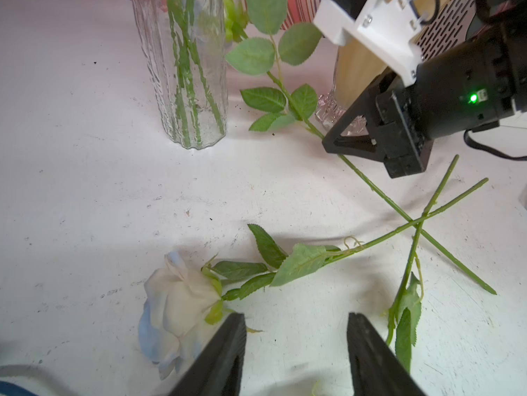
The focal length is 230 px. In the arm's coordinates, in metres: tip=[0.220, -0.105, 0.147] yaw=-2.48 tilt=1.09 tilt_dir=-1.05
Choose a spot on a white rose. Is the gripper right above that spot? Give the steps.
White rose: at (175, 332)
Going straight down, the gripper lands at: (256, 348)
Offset right in the image: about -0.058 m
Offset up in the image: about 0.005 m
Image right, in the arm's axes = (cos(yaw), sin(yaw)) = (cos(-2.48), sin(-2.48)) = (-0.789, -0.614)
Image up, in the arm's axes = (-sin(yaw), cos(yaw)) = (0.614, -0.789)
Move = offset right * image right + offset up * image up = -0.058 * (-0.789, -0.614) + 0.005 * (0.614, -0.789) = (0.049, 0.032) m
Target = tip + move = (0.220, -0.105) + (0.049, 0.032) = (0.269, -0.073) m
Length of the move = sqrt(0.049^2 + 0.032^2) = 0.059 m
Lined up (within 0.02 m)? 0.059 >= 0.02, so no
